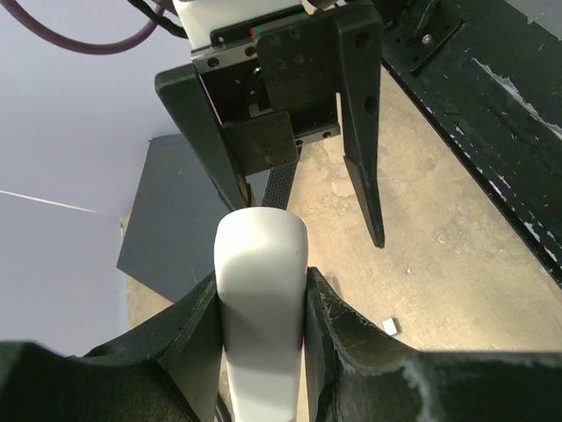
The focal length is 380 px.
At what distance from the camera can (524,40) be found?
325mm

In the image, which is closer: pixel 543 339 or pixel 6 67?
pixel 543 339

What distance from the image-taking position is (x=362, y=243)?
410 mm

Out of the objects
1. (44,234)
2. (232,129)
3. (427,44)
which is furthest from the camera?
(44,234)

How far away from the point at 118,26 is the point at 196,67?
0.559 meters

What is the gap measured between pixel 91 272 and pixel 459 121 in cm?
81.1

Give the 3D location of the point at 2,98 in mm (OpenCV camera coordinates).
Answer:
(-500, -201, 679)

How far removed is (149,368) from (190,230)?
21.86 inches

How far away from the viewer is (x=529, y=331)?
27.8cm

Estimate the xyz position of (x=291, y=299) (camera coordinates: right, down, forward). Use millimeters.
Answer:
(3, 27, 117)

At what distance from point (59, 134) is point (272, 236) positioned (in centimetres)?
80.8

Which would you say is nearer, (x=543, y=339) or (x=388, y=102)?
(x=543, y=339)

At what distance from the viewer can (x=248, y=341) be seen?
0.410 feet

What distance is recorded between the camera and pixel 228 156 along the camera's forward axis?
202 millimetres

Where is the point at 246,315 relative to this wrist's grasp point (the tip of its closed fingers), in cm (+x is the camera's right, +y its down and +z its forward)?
(-0.5, 0.6, -2.9)

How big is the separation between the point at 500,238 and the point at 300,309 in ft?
0.848

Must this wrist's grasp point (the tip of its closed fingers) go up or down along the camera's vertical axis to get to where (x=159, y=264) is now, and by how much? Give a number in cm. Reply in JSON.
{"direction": "down", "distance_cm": 6.5}

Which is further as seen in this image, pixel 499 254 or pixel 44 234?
pixel 44 234

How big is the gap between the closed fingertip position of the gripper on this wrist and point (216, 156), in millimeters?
82

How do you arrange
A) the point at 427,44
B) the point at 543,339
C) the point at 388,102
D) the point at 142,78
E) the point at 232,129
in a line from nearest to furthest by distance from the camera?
the point at 232,129 → the point at 543,339 → the point at 427,44 → the point at 388,102 → the point at 142,78

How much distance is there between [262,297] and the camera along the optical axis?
115 millimetres

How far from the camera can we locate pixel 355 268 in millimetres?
408

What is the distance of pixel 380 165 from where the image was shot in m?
0.416

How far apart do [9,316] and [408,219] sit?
728mm

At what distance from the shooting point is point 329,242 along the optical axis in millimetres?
444

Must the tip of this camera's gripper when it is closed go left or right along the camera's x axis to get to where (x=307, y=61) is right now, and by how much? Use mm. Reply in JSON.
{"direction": "right", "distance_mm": 19}

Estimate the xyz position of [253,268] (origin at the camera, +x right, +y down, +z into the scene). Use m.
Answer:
(-0.008, 0.017, 0.111)
